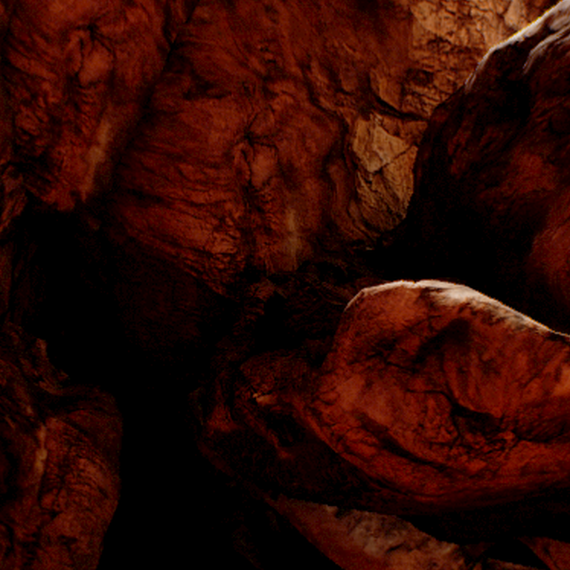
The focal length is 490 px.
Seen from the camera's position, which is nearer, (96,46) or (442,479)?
(442,479)

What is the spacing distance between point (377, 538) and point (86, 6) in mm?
15050

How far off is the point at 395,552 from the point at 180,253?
974cm

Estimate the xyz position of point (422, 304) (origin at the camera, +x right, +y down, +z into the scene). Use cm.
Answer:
(184, 31, 691)

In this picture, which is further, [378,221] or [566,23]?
[378,221]

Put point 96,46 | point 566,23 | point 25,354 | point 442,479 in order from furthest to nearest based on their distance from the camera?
point 25,354
point 96,46
point 566,23
point 442,479

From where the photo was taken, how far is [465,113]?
440 inches

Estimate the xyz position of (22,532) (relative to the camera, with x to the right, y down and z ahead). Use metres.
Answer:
(-6.47, 6.09, 10.74)

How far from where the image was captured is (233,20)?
45.5 feet

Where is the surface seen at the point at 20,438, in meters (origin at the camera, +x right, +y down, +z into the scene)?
(-6.97, 4.04, 11.78)

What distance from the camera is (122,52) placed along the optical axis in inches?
517

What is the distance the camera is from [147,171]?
14214mm

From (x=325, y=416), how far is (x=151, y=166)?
9.47 metres

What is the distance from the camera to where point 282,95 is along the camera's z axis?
14.2 meters

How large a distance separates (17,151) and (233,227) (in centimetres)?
603

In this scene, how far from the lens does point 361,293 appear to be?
7.37 metres

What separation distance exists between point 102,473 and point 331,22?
46.6 ft

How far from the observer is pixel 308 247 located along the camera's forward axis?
1530 cm

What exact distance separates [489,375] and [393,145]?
37.2ft

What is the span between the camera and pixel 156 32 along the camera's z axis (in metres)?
13.5

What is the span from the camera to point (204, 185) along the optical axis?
45.3 feet

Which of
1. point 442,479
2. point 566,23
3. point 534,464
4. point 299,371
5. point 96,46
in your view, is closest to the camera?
point 534,464

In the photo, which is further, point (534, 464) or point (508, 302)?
point (508, 302)
